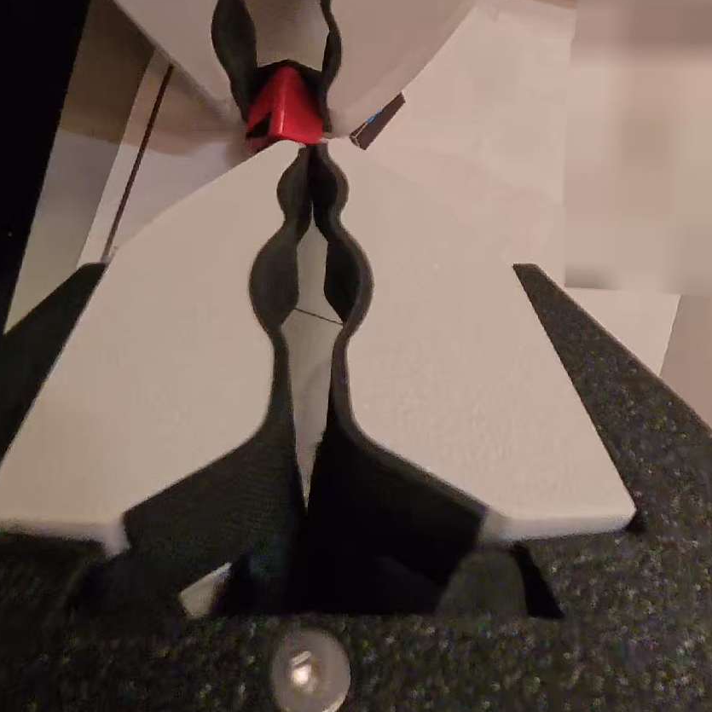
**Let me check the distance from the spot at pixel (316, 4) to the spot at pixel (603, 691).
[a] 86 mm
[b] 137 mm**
b

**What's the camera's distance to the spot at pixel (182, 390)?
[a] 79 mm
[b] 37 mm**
a

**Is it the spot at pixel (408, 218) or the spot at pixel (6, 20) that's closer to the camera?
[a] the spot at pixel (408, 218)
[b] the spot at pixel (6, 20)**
a

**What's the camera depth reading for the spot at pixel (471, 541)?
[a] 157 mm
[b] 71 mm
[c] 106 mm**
b

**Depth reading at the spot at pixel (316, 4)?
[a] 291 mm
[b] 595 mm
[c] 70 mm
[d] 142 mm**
d

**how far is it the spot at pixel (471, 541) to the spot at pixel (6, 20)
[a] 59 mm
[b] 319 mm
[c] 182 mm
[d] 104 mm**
c

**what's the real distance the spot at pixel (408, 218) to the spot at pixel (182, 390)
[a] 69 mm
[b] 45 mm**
b

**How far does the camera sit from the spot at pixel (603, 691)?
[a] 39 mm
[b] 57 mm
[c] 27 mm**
b

